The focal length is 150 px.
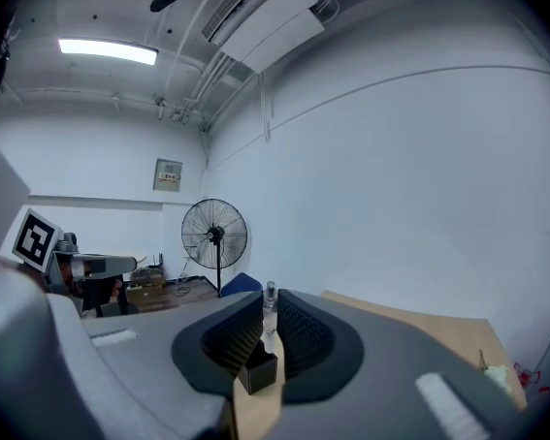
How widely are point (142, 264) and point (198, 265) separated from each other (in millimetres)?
1006

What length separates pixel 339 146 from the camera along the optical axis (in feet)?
2.949

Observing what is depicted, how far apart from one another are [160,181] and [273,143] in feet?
6.661

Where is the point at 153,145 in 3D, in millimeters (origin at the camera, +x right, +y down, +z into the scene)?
(-2050, -1267, 1906)

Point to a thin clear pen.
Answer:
(271,315)

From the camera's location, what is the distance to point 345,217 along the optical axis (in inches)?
34.41

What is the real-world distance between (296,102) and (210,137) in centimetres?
209.1

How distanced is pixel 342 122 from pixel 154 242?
2.973 m

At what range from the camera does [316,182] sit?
40.44 inches

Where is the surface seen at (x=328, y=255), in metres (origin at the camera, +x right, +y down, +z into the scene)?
(0.358, 0.237, 0.944)

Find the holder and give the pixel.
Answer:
(258, 371)

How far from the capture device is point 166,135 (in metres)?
2.031

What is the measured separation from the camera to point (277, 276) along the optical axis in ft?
4.109

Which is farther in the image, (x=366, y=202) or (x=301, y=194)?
(x=301, y=194)

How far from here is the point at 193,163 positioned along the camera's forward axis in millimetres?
2432

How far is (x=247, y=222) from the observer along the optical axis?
159.7 cm

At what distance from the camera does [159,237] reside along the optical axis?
211.3 cm

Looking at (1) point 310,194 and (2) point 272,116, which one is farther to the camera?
(2) point 272,116

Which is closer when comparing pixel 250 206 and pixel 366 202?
pixel 366 202
